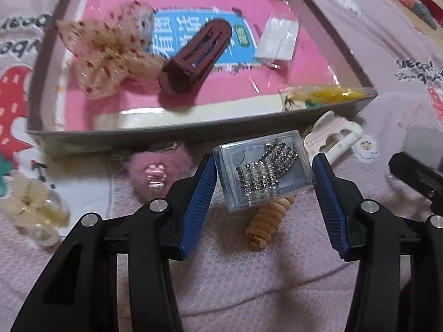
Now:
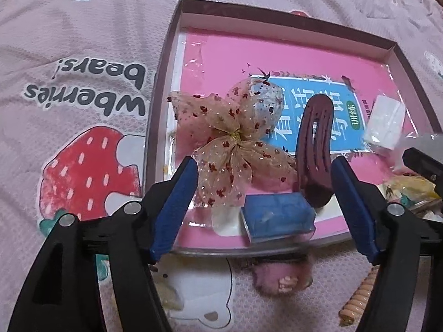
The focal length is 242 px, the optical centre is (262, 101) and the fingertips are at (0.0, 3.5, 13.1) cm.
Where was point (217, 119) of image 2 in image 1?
[94, 32]
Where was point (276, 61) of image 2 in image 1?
[166, 0]
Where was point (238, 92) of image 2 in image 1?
[113, 15]
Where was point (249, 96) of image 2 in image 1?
[123, 16]
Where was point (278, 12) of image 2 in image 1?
out of view
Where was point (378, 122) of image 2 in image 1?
[270, 41]
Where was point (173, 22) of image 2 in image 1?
out of view
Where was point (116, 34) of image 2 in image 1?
out of view
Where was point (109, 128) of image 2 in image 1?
[20, 66]
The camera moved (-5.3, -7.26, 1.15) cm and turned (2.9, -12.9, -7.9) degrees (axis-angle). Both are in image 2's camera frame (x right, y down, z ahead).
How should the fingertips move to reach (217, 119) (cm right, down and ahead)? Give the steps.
Match in image 1: (94, 32)
Lens distortion: too large to triangulate
Estimated depth ≈ 16.2 cm
Right of the camera = (x - centre x) × depth / focal length = (217 - 262) × 16.2 / 242 = -3.0 cm
Down from the camera = (y - centre y) × depth / focal length = (119 - 101) × 16.2 / 242 = 1.2 cm
From the fingertips = (right, down, depth) - fingertips = (-3.0, 1.2, 16.2) - (0.0, 3.5, 13.1) = (-3.0, -2.3, 3.1) cm
If I closed now, would that point be between the fingertips? no
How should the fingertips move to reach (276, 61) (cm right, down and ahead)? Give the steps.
Match in image 1: (166, 0)
Lens distortion: too large to triangulate
Estimated depth ≈ 26.1 cm
Right of the camera = (x - centre x) × depth / focal length = (276 - 262) × 26.1 / 242 = 1.5 cm
Down from the camera = (y - centre y) × depth / focal length = (61 - 101) × 26.1 / 242 = -4.3 cm
From the fingertips = (right, down, depth) - fingertips = (1.5, -4.3, 26.1) - (0.0, 3.5, 13.1) = (1.5, -7.8, 13.0) cm
If I closed now, would that point be between the fingertips? no
